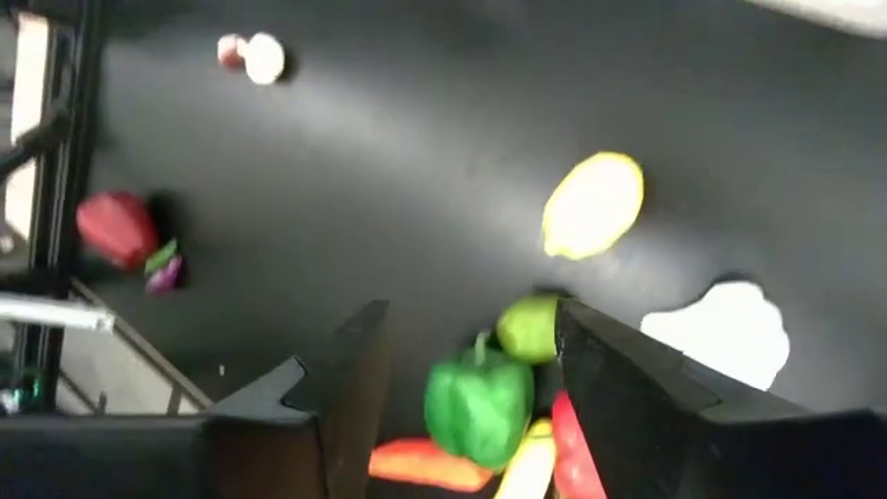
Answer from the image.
Work out how far the gripper fingertips are from the green pepper at (x=478, y=402). Report lengths in meters. Tell me briefly. Answer: roughly 0.203 m
Distance of the white garlic at (x=721, y=333) from the lens? Report lengths in meters. Tell me briefly. Answer: Estimated at 0.243 m.
How far sideways must you move the gripper to be aligned with the white garlic at (x=721, y=333)? Report lengths in meters. Tell me briefly. Answer: 0.142 m to the right, roughly.
Would the hand remain short of the lemon at (x=593, y=205) following a 0.39 m forward move along its axis? Answer: no
